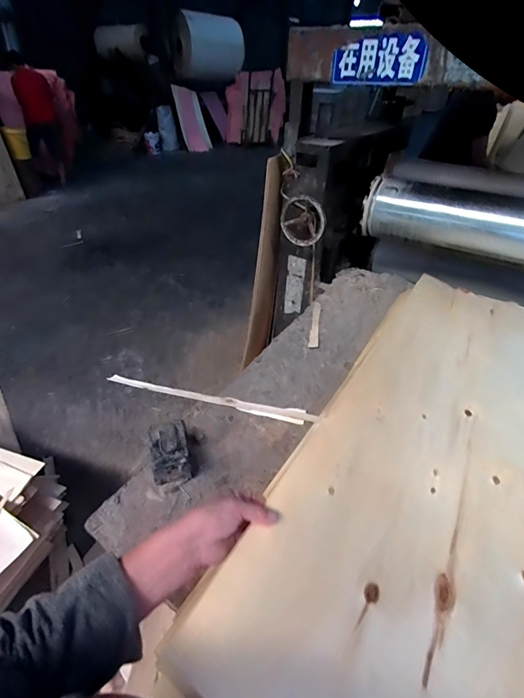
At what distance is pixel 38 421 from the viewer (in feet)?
5.381

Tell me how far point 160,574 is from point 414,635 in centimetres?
31.7

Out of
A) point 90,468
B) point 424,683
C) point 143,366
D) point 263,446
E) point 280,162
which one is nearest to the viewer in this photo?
point 424,683

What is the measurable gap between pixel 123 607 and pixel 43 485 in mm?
1127

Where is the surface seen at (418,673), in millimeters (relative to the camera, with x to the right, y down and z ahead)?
(179, 371, 403)

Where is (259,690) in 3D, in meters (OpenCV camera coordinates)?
(-0.003, 0.327, 0.337)

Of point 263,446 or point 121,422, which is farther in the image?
point 121,422

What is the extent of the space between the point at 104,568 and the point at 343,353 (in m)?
0.775

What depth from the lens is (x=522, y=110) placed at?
1992 mm

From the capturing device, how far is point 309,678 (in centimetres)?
36.3

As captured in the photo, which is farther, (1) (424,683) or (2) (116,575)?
(1) (424,683)

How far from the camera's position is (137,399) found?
6.139ft

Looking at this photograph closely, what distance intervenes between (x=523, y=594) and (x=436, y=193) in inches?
42.70

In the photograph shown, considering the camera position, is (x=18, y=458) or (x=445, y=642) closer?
(x=445, y=642)

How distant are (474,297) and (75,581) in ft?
3.968

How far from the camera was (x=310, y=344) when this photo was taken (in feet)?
3.290

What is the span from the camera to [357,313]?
1.134 metres

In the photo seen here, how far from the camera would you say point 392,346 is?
0.795m

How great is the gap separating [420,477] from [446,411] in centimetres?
19.5

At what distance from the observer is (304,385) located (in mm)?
888

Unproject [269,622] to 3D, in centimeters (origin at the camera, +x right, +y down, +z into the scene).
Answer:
(0.8, 28.7, 37.1)

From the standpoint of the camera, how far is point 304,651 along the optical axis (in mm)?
374

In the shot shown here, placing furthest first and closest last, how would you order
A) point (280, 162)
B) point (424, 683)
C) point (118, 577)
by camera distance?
point (280, 162)
point (424, 683)
point (118, 577)
